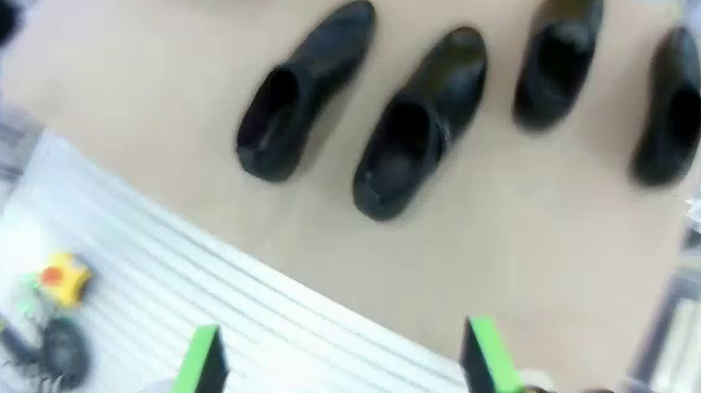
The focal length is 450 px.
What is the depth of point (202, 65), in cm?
60.8
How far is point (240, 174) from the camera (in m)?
0.572
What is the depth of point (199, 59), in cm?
61.1
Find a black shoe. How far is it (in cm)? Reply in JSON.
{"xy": [430, 112], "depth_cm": 44.4}
